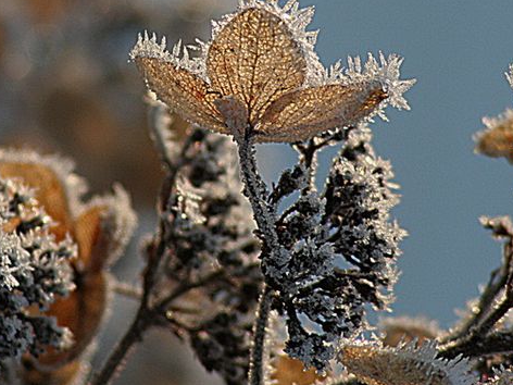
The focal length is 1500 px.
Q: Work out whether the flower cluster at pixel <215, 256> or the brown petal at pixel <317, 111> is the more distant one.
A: It's the flower cluster.
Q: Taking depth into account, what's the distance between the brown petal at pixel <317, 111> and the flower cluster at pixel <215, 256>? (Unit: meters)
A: That's roughly 0.049 m.
